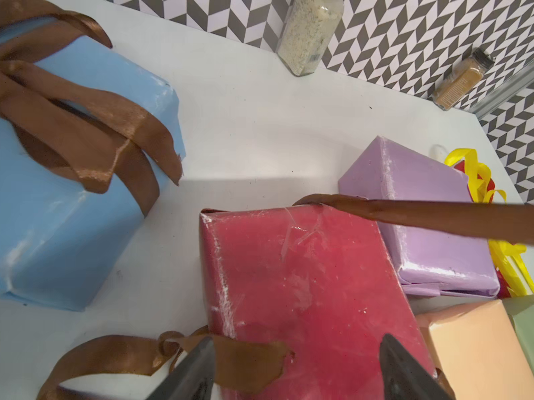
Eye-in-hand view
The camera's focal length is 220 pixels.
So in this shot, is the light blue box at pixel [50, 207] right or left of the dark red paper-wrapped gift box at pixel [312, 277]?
left
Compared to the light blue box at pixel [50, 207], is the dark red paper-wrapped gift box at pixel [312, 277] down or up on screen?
down
